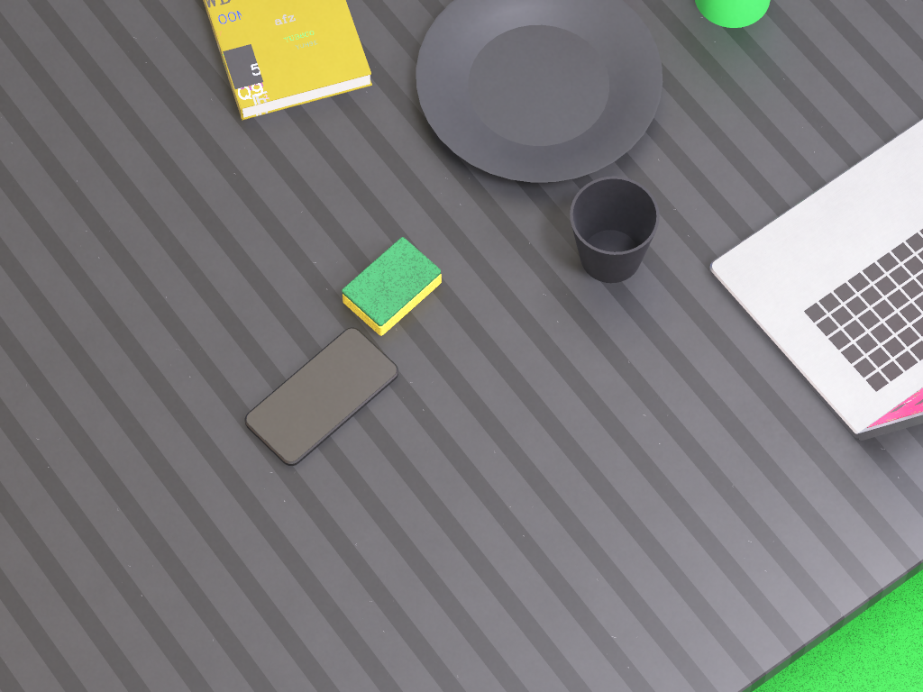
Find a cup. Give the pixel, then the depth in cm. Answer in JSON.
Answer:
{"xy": [613, 226], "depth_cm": 286.8}

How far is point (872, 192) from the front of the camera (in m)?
2.883

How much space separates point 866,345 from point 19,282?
85.0cm

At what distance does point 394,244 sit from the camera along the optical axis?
2.839m

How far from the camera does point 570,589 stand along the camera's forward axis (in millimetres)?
2705

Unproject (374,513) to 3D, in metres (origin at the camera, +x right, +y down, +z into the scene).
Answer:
(-0.084, 0.162, 2.740)

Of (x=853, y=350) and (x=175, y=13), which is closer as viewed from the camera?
(x=853, y=350)

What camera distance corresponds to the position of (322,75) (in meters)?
2.932

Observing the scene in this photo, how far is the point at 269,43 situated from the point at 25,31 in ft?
0.860

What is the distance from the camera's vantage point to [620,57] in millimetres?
2957

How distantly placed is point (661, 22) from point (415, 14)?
25.9cm

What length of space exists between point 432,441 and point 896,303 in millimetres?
485

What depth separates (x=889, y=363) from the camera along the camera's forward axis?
2796 millimetres

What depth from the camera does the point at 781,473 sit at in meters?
2.758

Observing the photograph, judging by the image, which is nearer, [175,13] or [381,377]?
[381,377]

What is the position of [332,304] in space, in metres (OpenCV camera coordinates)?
(-0.130, -0.042, 2.840)

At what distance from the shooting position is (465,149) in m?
2.897

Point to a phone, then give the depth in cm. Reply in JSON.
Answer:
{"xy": [321, 396], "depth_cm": 278.6}

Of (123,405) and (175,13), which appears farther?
(175,13)
